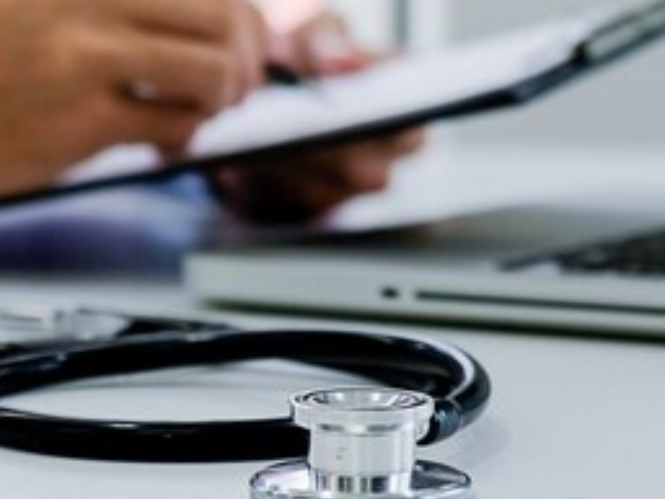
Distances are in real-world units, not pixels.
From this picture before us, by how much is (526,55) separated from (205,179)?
0.36 metres

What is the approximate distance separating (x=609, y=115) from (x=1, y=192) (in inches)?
65.8

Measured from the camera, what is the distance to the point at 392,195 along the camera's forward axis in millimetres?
1215

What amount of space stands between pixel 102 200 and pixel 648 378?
0.69 meters

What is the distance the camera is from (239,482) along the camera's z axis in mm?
417

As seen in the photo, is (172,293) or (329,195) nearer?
(172,293)

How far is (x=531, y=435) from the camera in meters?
0.48

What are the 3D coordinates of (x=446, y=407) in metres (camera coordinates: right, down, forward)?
(0.03, 0.04, 0.42)

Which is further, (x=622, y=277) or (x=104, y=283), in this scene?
(x=104, y=283)

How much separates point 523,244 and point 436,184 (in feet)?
1.76

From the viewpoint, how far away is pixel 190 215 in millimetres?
1110

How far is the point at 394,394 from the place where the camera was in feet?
1.33

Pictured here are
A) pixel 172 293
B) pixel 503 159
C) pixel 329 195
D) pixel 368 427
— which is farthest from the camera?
pixel 503 159

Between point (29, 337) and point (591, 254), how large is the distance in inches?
8.8

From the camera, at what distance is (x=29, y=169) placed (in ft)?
2.77

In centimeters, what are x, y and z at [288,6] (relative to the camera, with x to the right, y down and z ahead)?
(-7, -37, 273)

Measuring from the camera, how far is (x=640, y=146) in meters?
2.36

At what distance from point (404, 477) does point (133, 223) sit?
26.5 inches

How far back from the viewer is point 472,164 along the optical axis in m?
1.53

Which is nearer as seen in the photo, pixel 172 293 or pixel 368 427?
pixel 368 427

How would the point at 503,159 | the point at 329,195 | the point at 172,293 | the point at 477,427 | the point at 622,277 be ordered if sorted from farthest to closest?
the point at 503,159
the point at 329,195
the point at 172,293
the point at 622,277
the point at 477,427

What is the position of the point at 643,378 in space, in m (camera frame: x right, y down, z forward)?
(0.10, 0.04, 0.55)

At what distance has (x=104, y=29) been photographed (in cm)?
81
